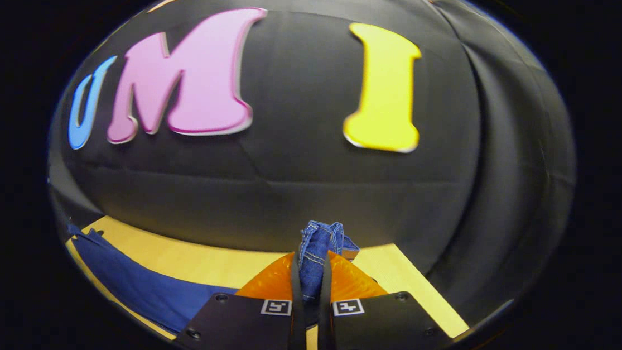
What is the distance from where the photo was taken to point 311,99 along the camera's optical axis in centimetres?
26.4

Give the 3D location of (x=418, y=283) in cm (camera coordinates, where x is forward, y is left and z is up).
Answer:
(28.3, -25.0, -28.7)

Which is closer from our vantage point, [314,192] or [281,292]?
[281,292]

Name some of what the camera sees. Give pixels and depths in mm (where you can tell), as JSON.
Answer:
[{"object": "waist", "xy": [319, 245]}, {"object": "table", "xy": [203, 263], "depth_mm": 325}, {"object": "jeans", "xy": [141, 290]}]

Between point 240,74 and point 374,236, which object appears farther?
point 374,236

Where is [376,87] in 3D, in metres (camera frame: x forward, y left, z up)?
(0.276, -0.121, 0.182)

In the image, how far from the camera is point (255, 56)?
0.702ft

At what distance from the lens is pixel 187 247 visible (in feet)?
1.184

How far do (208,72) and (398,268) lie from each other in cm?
61.5

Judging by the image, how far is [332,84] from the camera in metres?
0.261

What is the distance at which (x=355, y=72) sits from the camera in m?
0.259

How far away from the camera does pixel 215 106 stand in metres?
0.230

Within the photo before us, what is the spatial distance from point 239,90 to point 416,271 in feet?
1.904

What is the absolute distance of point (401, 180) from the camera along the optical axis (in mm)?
365

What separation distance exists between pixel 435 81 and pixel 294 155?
1.321 ft

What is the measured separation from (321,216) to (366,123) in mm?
225

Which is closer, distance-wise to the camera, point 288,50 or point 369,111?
point 288,50

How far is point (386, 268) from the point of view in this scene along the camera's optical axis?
1.178 ft
